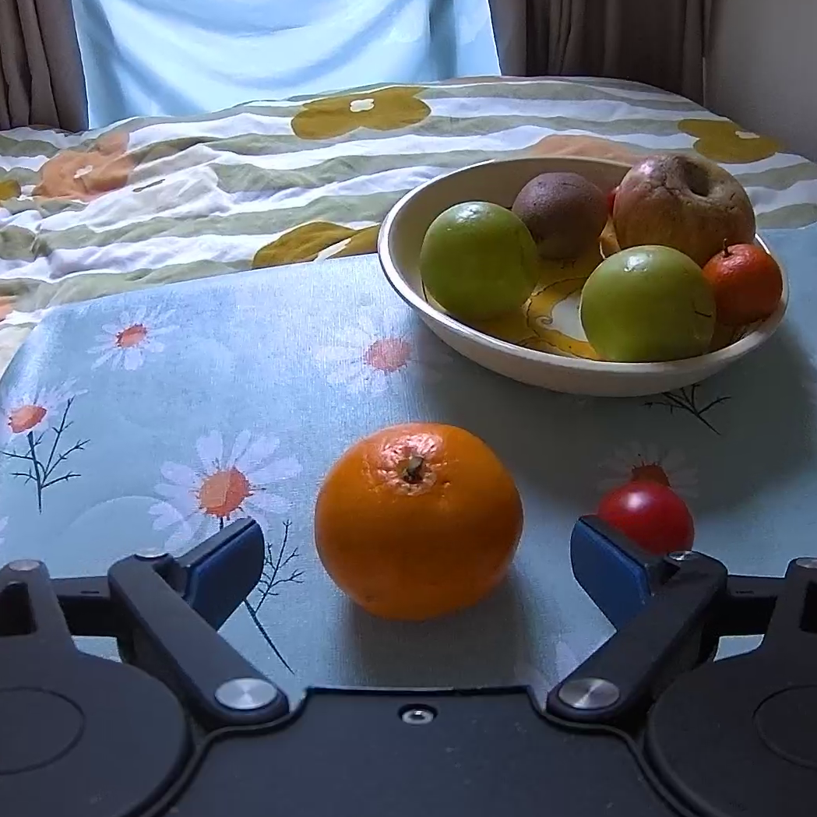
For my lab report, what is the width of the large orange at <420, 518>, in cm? about 6.0 cm
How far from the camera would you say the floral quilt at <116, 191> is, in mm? about 943 mm
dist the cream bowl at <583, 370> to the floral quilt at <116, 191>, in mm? about 1043 mm
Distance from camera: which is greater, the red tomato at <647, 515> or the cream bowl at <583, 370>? the cream bowl
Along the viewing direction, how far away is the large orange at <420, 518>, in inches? about 5.9 in
